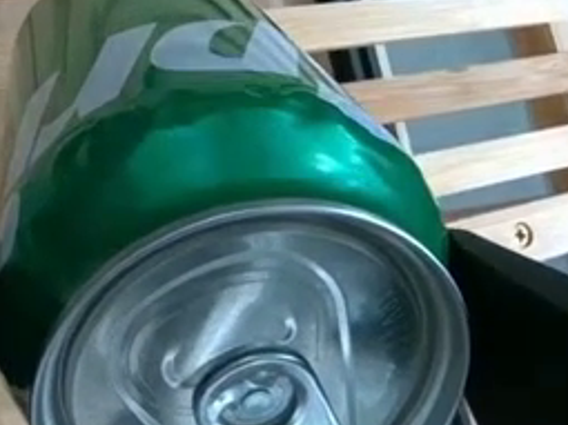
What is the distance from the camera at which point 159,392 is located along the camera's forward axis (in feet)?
0.291

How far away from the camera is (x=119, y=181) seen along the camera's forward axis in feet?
0.264

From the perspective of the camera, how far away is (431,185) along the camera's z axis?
0.246 meters

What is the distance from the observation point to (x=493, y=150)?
262mm

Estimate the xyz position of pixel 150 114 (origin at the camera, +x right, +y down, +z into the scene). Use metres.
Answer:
(-0.016, -0.012, 0.084)

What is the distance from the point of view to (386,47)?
25.2cm

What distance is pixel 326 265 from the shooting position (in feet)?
0.289

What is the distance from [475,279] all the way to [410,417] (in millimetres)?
20

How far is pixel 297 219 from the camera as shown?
0.083m

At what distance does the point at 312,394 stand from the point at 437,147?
17.7cm

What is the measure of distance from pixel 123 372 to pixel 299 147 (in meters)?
0.034

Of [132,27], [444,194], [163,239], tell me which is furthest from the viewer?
[444,194]

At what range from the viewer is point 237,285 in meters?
0.086

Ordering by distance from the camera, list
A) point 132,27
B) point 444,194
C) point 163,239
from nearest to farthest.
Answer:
point 163,239 < point 132,27 < point 444,194

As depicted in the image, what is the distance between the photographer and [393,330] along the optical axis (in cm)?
9.5

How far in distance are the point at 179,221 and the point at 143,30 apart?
0.125ft

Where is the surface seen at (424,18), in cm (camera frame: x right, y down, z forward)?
(4.7, -6.7, 25.6)

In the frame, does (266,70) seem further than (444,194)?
No

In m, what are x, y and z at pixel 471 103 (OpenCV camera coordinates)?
(0.063, -0.038, 0.261)

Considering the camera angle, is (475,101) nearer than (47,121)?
No

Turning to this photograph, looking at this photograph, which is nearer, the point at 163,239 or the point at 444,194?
the point at 163,239

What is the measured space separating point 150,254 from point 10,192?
0.085ft
